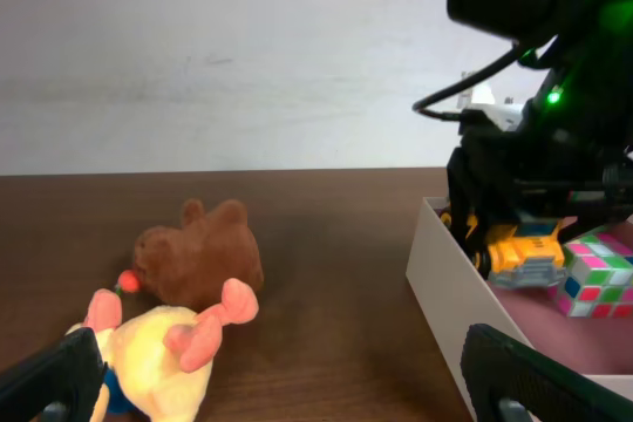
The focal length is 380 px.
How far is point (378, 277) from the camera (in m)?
0.393
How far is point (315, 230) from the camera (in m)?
0.471
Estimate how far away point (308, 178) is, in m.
0.602
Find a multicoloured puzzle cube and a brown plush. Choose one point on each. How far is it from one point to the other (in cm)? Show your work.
Multicoloured puzzle cube: at (598, 293), depth ≈ 32.9 cm
Brown plush: at (192, 257), depth ≈ 32.3 cm
Offset in the image plane ≈ 35.4 cm
Depth offset = 32.9 - 32.3 = 0.6 cm
Distance = √(offset in the image plane² + depth offset²) = √(35.4² + 0.6²) = 35.4 cm
